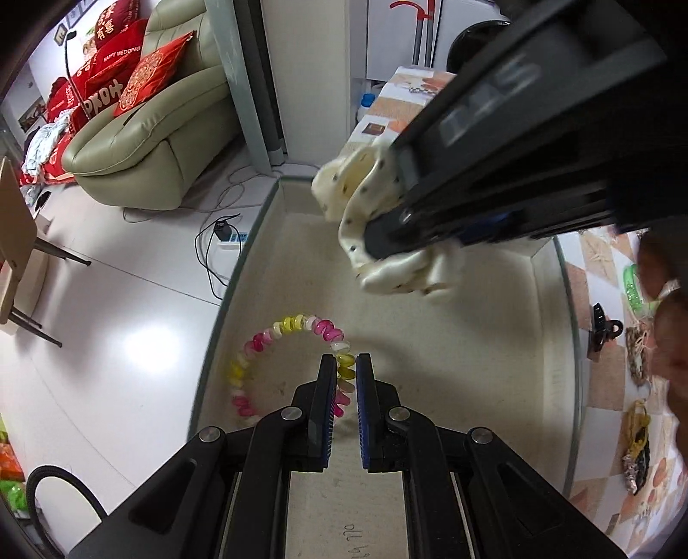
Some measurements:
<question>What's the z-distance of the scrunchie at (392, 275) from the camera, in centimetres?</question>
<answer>10.6 cm</answer>
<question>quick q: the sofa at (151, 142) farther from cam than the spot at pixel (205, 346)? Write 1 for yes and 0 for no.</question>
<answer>0</answer>
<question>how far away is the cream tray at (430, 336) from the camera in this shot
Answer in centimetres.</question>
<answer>15.3 cm</answer>
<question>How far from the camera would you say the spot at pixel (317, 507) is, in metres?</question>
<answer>0.110 m</answer>
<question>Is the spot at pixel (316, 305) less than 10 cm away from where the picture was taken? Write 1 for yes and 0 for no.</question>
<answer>0</answer>
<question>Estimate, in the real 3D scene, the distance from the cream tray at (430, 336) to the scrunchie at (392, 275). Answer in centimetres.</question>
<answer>6.6 cm</answer>
